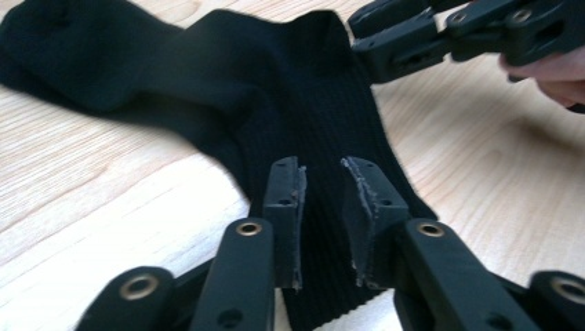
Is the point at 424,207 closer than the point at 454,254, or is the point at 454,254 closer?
the point at 454,254

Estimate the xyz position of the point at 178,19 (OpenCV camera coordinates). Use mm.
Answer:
(-79, -102, 208)

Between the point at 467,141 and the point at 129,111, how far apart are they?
200mm

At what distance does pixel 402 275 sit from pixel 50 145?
0.528ft

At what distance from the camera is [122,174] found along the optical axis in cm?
13.9

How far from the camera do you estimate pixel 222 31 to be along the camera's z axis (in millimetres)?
166

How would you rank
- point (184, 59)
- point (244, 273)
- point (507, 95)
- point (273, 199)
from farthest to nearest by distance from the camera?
point (507, 95) > point (184, 59) > point (273, 199) > point (244, 273)

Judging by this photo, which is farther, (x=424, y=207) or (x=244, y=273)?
(x=424, y=207)

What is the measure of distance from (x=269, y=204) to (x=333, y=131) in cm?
7.5

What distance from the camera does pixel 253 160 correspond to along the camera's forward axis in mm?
141

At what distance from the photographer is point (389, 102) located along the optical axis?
0.197m

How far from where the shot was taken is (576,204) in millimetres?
174

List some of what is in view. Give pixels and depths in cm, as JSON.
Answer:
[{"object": "ribbed sock", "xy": [276, 88], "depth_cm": 15.9}]

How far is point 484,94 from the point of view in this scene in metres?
0.220

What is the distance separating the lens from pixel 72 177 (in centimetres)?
13.4

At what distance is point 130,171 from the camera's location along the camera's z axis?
5.52 inches

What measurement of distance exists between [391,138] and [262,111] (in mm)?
79

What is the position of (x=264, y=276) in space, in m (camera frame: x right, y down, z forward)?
(-0.005, 0.021, 0.056)
